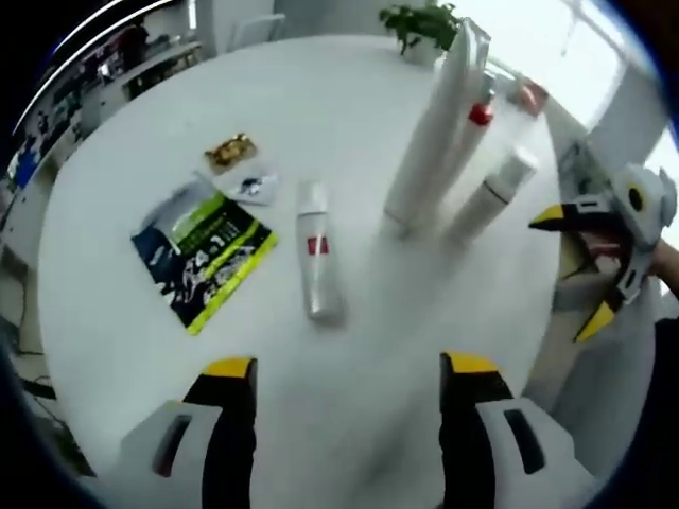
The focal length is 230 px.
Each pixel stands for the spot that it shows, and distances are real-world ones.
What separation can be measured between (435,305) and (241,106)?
42.0 centimetres

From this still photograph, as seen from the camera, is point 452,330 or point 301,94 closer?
point 452,330

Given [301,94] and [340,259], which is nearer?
[340,259]

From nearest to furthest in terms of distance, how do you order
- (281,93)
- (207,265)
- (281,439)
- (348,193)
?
(281,439) < (207,265) < (348,193) < (281,93)

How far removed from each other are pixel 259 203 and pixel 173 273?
11.2cm

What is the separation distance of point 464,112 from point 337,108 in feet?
0.936

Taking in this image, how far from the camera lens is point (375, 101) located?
0.348 metres

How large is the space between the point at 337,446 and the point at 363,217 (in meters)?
0.208

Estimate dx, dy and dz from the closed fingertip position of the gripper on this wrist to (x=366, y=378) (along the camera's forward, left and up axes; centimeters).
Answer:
(3.1, -1.9, -4.6)

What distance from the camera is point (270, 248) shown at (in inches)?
7.58

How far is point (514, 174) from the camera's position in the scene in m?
0.125

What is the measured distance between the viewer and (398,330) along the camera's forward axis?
17.5 centimetres

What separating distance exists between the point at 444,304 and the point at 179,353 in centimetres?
23.9

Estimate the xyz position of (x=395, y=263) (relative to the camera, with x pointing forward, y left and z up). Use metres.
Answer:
(0.202, -0.046, -0.009)

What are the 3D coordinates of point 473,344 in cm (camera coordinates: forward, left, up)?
(17.4, -12.0, -8.5)

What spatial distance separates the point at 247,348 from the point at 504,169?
241 millimetres

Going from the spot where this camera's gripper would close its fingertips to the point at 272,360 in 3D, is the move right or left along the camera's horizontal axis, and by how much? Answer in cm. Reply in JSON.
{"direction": "left", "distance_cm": 5.3}

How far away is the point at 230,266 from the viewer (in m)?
0.179

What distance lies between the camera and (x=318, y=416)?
5.40 inches

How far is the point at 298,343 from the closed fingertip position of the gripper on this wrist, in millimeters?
53

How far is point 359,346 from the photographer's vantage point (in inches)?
6.54

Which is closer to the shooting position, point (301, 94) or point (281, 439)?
point (281, 439)

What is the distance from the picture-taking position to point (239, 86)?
0.350m

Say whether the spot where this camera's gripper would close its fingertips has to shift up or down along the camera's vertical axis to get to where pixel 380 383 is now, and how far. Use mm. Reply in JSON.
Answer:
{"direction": "down", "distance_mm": 51}

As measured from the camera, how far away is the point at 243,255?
186 millimetres

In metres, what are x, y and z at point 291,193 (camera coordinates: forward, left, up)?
(0.223, 0.055, 0.062)

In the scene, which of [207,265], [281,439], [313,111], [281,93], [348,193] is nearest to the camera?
[281,439]
